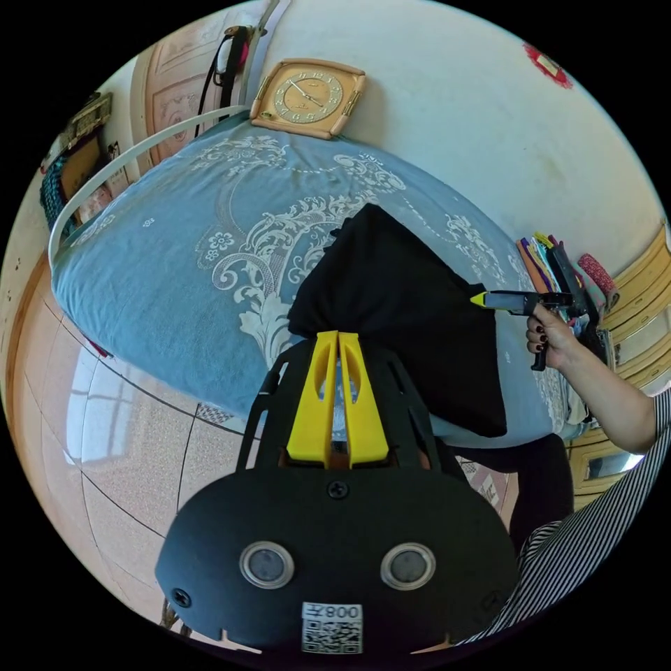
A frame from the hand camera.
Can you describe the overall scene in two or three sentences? A bedroom is seen through a fisheye lens, with a bed covered in patterned fabric and a dark piece of cloth lying on it. A person in a striped top holds a gripper tool on the right, while another gripper with yellow jaws is in the foreground. Tiled flooring is on the left, and wooden furniture stands on the right.
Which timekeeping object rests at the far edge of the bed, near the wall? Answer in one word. Clock
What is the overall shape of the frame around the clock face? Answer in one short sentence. It is roughly rectangular with rounded corners.
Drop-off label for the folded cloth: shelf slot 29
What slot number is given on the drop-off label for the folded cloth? Shelf slot 29
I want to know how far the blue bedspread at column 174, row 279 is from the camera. 266 mm
